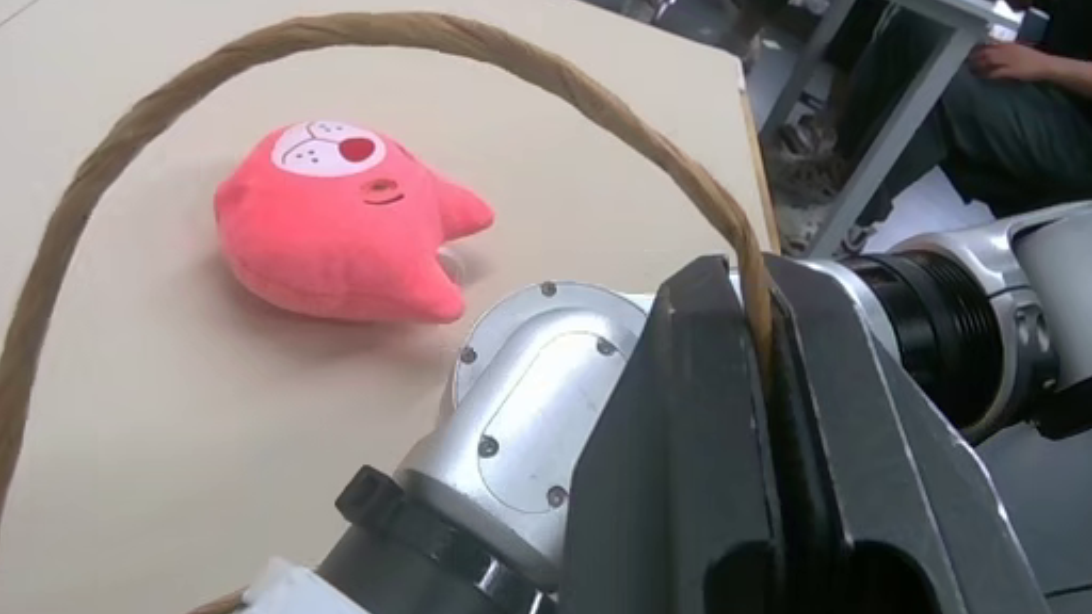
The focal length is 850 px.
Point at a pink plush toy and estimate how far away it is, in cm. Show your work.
Position in the image: (333, 220)
Edges: (223, 186), (436, 255)
Span in pixels = sqrt((436 - 223)**2 + (255 - 186)**2) = 224 px
Real span ~ 8.3 cm
Distance = focal length * real span / span in pixels = 850 * 8.3 / 224 = 31.5 cm
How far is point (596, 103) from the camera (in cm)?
7.5
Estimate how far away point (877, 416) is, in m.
0.07
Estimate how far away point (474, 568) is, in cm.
16.4
